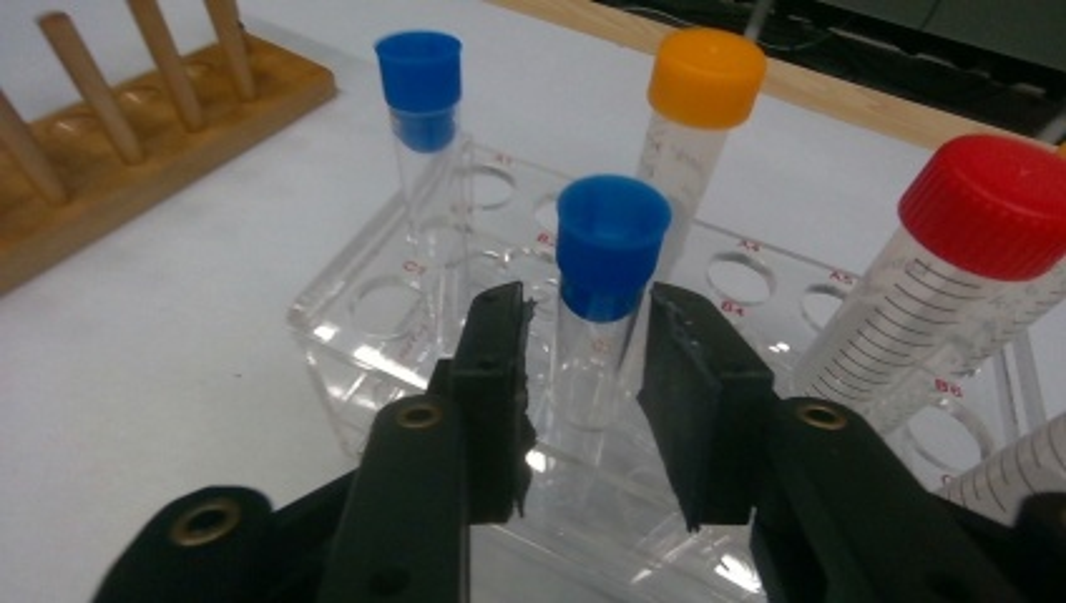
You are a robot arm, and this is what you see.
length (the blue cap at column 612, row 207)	1.8 centimeters
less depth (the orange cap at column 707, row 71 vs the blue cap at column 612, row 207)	the blue cap
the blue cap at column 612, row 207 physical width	1.2 centimeters
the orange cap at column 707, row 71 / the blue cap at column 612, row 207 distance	4.9 centimeters
